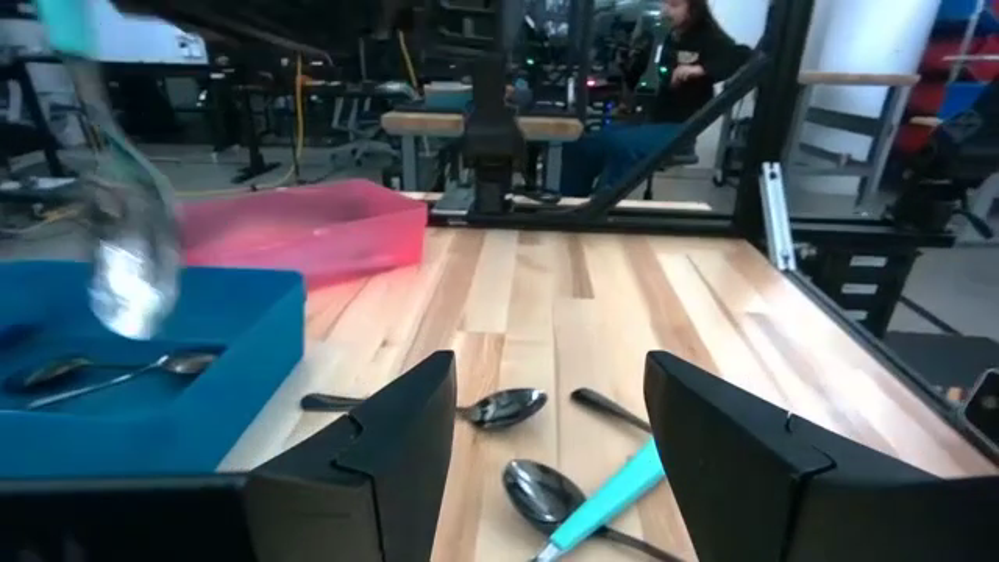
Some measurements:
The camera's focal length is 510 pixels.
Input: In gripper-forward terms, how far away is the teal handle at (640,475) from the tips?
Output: Approximately 13.1 centimeters
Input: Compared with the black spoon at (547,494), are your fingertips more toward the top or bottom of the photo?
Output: Top
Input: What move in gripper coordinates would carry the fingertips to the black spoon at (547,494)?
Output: 1.2 centimeters right, 13.8 centimeters down, 11.5 centimeters forward
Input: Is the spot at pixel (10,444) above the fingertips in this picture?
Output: No
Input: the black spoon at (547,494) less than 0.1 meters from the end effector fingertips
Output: No
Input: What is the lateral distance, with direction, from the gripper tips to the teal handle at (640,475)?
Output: 6.5 centimeters right
